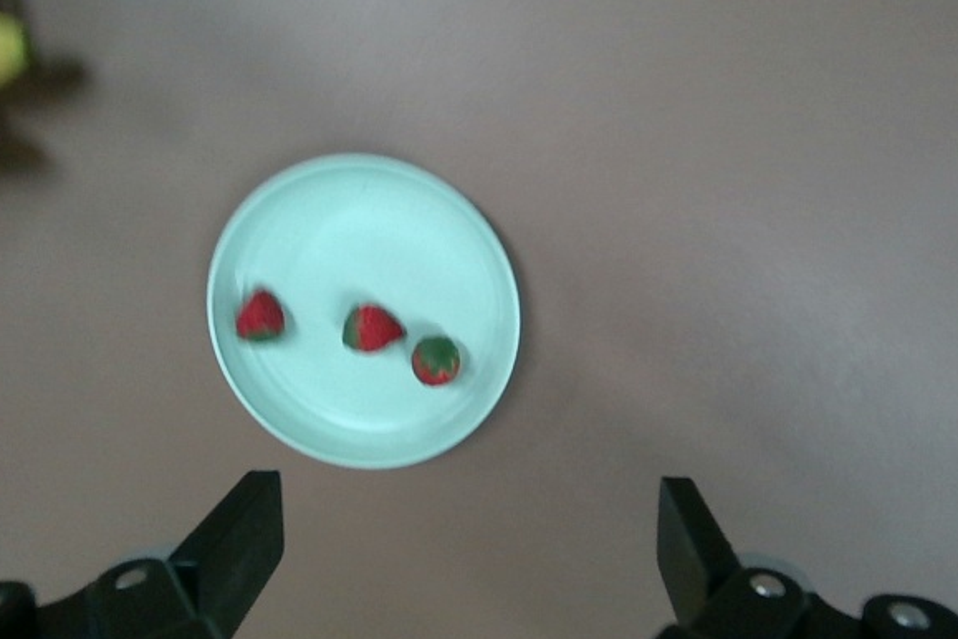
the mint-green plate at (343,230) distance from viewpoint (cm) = 41.6
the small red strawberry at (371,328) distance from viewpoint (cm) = 40.5
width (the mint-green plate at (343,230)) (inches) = 7.8
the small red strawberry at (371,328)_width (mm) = 34
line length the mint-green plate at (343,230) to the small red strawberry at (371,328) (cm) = 6.7
